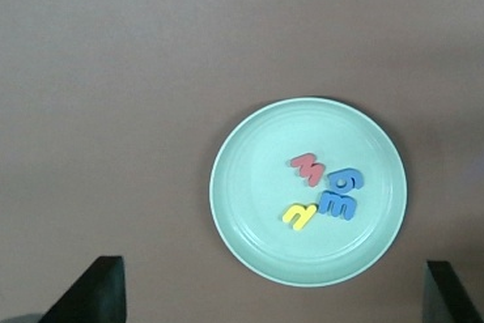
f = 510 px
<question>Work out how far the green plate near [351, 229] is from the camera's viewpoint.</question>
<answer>21.2 in.</answer>
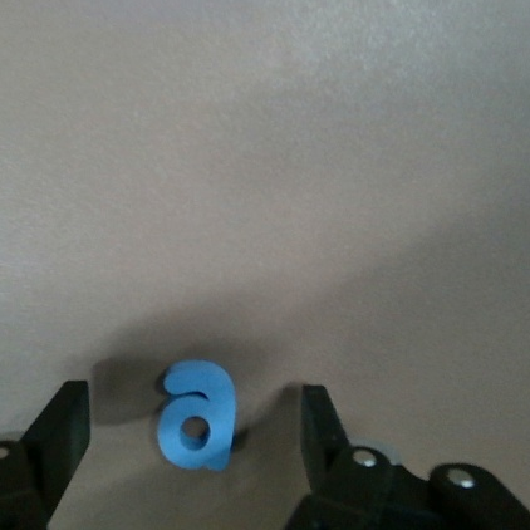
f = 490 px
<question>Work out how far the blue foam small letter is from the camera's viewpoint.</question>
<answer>5.9 in.</answer>
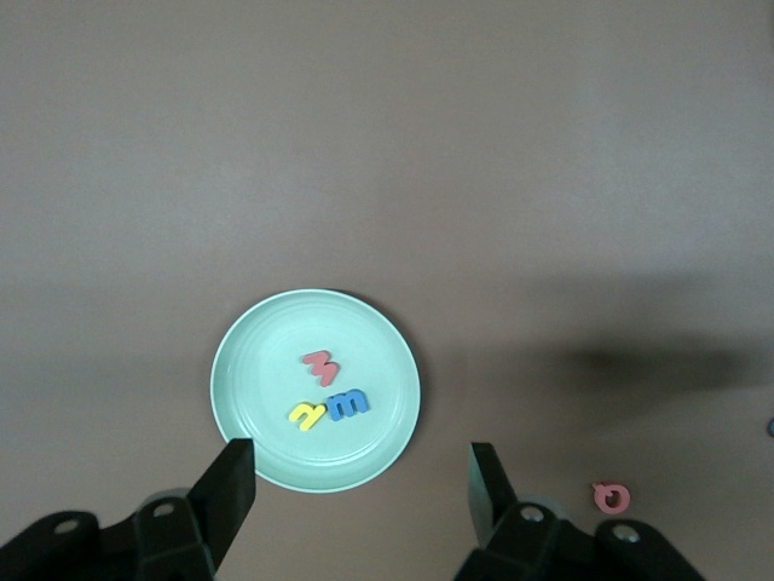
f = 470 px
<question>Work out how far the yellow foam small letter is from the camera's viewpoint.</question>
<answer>18.1 in.</answer>
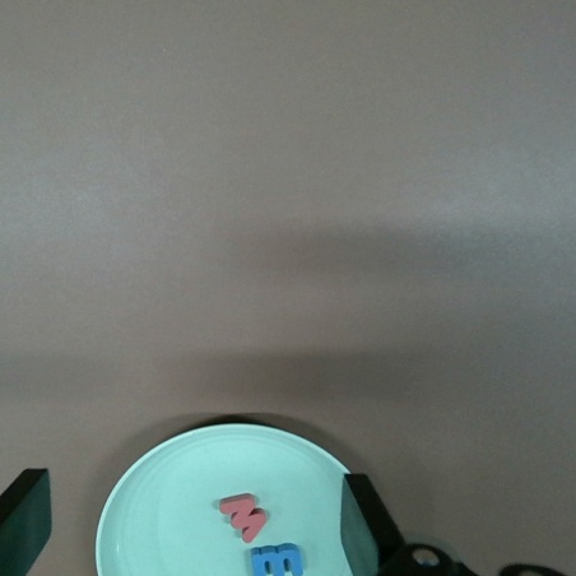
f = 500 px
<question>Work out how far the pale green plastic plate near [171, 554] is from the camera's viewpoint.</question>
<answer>14.4 in.</answer>
